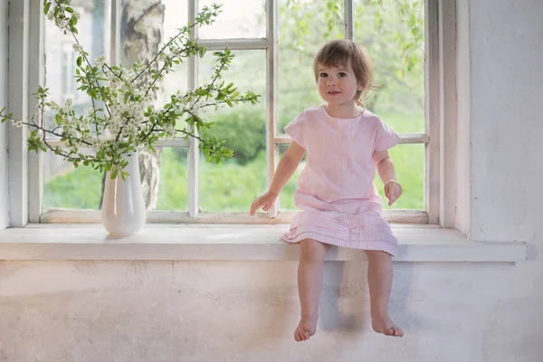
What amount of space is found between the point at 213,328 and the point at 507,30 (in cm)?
126

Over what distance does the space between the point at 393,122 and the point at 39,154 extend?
1234mm

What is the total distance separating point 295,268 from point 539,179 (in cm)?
78

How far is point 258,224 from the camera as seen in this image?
1.91 m

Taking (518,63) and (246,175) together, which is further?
(246,175)

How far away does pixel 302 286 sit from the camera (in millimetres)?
1517

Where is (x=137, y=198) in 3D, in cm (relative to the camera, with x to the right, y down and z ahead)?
(-42, 6, 172)

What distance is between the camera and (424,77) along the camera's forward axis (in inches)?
74.4

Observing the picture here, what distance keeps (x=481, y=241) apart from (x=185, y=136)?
1013 mm

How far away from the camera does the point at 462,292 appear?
5.41 feet

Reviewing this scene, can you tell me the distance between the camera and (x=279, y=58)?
1.93 meters

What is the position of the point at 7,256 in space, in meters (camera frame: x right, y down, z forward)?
(-0.79, 0.23, 1.64)

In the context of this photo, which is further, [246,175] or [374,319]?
[246,175]

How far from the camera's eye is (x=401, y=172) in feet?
6.26

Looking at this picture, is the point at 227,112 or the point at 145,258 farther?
the point at 227,112

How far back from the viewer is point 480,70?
1631 millimetres

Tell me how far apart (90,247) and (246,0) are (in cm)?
100

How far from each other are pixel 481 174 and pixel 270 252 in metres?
0.68

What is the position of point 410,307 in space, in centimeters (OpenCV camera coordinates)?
(42, 38, 166)

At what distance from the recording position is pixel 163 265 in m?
1.68

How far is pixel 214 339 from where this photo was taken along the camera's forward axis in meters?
1.69
